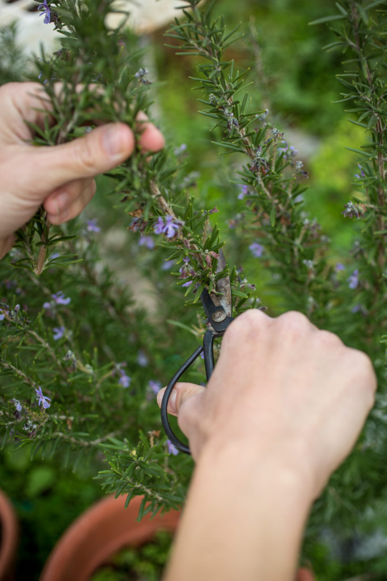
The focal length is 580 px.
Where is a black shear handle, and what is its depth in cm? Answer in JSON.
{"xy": [176, 379], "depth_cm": 37.7}
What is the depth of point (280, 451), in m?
0.30
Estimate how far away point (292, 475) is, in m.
0.29
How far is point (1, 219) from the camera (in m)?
0.36
